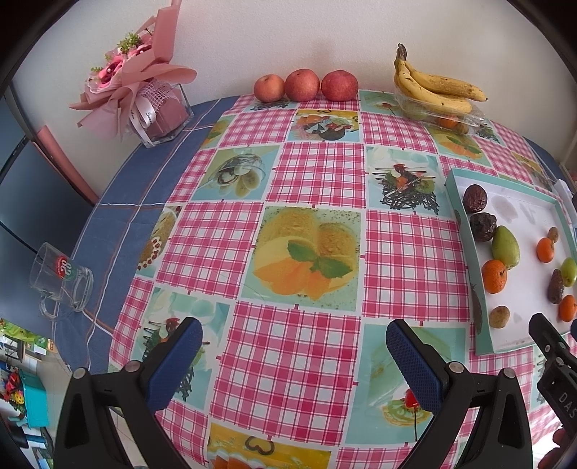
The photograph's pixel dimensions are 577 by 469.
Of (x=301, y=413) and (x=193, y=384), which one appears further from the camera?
(x=193, y=384)

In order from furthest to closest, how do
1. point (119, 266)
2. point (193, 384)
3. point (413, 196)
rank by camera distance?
point (119, 266) > point (413, 196) > point (193, 384)

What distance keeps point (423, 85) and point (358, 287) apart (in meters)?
0.388

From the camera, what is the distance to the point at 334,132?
1.003 feet

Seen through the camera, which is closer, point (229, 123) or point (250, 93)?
point (229, 123)

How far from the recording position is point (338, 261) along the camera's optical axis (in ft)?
0.711

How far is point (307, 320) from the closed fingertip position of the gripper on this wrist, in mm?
70

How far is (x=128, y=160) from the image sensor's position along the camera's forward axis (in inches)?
16.37

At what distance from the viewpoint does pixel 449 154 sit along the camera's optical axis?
0.257 meters

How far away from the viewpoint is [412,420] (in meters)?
0.132

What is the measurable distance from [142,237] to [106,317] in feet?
0.433

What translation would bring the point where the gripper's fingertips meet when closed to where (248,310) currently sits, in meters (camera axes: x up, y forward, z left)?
(-0.020, 0.076, 0.042)

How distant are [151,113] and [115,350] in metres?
0.399

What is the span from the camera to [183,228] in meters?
0.269

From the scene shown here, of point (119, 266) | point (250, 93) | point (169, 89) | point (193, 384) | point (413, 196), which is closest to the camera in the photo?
point (193, 384)

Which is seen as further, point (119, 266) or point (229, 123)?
point (229, 123)

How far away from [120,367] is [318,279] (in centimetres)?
26.7

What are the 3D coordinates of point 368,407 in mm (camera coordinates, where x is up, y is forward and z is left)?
(-130, 147, -65)

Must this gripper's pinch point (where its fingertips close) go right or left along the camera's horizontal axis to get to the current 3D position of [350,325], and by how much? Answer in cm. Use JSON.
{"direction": "right", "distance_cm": 5.2}

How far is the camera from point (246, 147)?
32.4 cm

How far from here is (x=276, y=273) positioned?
0.220 metres

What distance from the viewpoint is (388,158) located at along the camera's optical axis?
0.884 feet

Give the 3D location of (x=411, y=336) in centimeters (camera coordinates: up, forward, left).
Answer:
(-3.6, 8.3, -5.3)

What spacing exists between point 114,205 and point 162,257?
233 millimetres

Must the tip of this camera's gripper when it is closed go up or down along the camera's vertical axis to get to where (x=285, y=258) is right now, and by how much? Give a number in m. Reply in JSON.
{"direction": "up", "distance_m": 0.030}

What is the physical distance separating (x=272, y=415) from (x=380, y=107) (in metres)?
0.513

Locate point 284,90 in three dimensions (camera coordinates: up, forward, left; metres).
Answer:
(0.349, 0.380, 0.017)
